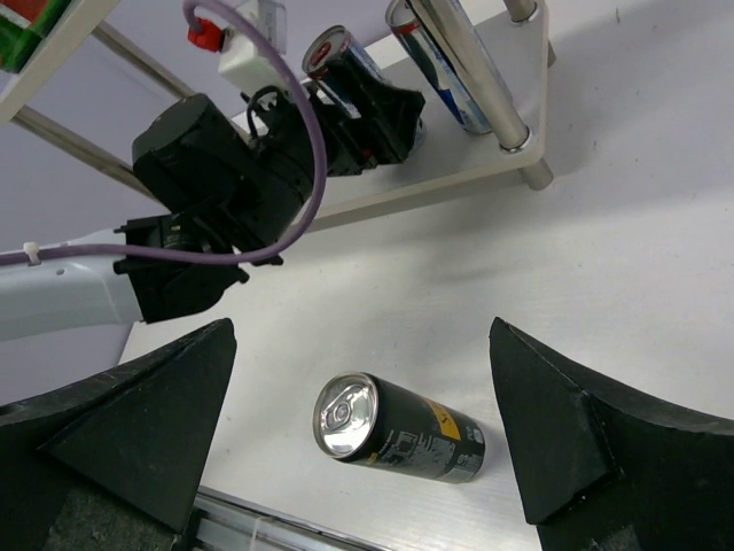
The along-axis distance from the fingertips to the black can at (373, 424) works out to 0.020 m.
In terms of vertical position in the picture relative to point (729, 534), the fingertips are further up.
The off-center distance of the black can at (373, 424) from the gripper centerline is 0.003 m right.
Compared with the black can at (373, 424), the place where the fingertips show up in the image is higher.
